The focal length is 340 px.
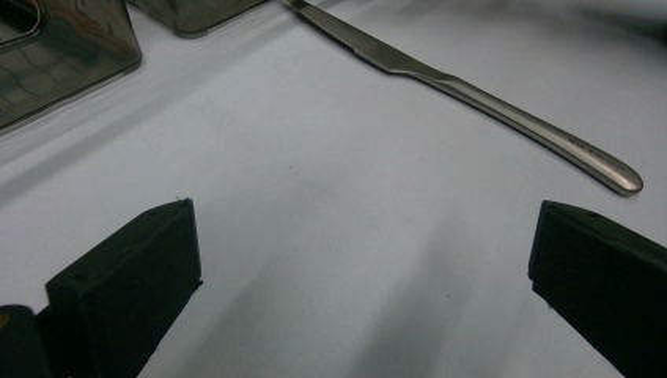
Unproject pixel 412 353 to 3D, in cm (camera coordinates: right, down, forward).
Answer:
(2.6, 5.4, 11.3)

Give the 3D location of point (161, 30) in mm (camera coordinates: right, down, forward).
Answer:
(-97, -89, 191)

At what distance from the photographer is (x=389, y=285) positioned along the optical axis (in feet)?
0.411

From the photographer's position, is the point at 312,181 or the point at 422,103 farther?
the point at 422,103

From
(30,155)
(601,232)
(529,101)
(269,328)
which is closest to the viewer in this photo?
(601,232)

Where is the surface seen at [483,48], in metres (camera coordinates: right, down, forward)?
(0.101, -0.095, 0.229)

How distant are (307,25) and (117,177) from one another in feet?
0.469

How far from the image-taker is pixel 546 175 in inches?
6.60

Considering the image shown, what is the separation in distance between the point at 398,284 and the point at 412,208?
35mm

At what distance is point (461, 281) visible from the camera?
13.0cm

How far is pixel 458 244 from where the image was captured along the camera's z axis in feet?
0.456

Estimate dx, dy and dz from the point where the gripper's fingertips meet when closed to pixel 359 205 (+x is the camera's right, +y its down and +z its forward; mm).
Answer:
(1, -1, 30)

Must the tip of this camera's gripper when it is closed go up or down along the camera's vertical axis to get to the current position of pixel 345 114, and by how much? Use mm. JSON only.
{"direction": "up", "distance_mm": 45}

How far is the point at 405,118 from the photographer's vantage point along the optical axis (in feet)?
0.582

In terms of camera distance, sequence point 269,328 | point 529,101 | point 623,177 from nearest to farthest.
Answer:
1. point 269,328
2. point 623,177
3. point 529,101

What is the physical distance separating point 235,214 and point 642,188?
0.200m

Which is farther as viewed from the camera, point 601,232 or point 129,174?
point 129,174

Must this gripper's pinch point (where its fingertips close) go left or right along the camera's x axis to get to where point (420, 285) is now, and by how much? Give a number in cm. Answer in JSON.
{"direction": "right", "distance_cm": 2.3}

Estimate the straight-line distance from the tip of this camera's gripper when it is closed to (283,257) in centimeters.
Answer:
3.5

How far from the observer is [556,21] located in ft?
0.877

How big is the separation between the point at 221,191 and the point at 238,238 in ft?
0.075

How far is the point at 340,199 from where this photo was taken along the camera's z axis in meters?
0.144

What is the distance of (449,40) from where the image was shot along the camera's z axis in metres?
0.229

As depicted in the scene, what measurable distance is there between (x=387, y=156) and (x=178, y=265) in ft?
0.362

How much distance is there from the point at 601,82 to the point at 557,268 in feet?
0.702

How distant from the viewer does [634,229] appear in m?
0.157

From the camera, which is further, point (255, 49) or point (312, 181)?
point (255, 49)
